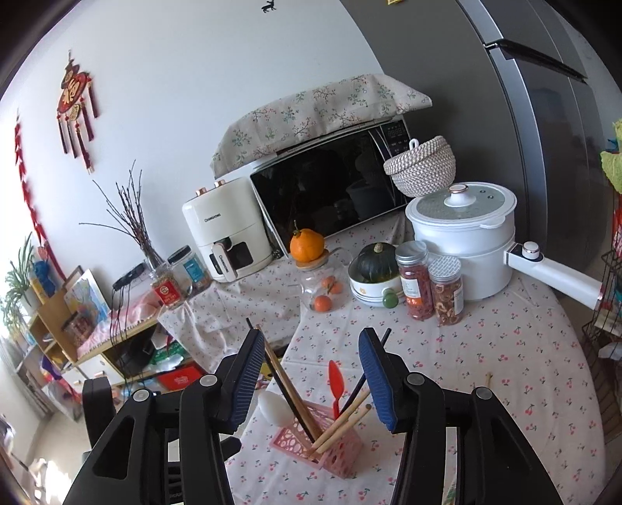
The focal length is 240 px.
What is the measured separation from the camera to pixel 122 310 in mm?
806

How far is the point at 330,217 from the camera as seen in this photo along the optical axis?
2.072ft

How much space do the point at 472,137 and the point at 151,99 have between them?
1.18m

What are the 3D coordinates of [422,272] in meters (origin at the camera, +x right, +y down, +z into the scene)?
(0.185, -0.002, 0.376)

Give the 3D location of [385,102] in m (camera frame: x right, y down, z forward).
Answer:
(0.182, -0.432, 0.471)

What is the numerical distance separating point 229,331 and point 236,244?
0.956ft

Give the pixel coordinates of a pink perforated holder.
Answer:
(331,447)

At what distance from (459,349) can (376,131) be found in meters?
0.54

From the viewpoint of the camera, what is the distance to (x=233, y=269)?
0.65 meters

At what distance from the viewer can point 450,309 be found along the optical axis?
36.4 cm

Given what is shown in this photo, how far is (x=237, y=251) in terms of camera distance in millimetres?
681

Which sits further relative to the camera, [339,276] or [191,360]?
[191,360]

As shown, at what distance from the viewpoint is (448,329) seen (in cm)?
37.7

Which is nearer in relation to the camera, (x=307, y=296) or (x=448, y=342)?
(x=448, y=342)

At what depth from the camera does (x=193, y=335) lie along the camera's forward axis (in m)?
0.75

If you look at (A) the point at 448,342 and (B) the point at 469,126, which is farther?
(B) the point at 469,126

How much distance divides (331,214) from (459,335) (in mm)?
435

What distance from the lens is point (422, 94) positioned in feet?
1.43
